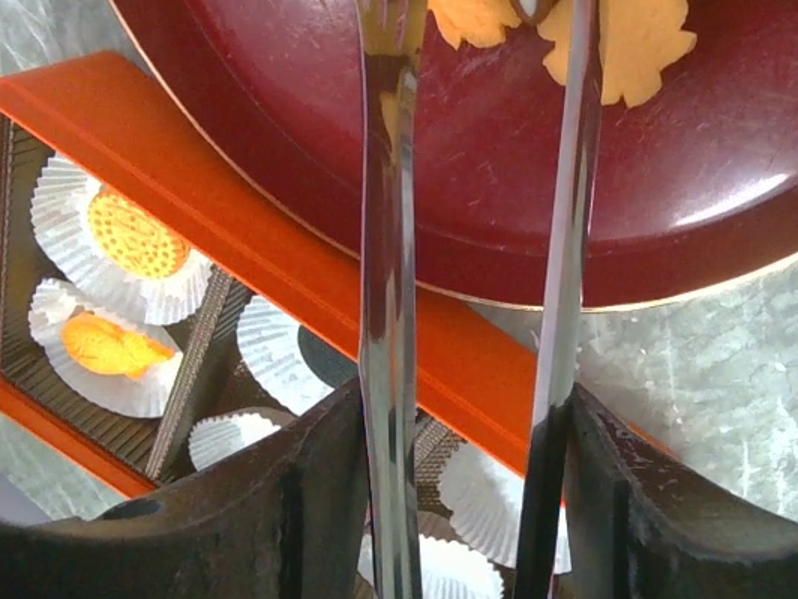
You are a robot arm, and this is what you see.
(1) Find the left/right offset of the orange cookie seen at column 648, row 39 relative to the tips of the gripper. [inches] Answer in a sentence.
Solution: The side-to-side move that centers the gripper on the orange cookie seen at column 648, row 39 is 1.9 in to the right.
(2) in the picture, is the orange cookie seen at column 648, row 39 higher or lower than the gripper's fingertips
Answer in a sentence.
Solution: In the picture, the orange cookie seen at column 648, row 39 appears higher than the gripper's fingertips.
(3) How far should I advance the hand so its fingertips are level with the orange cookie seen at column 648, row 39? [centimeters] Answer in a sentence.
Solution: The orange cookie seen at column 648, row 39 lies ahead of the gripper tips, along the gripper axis, by 9.2 cm.
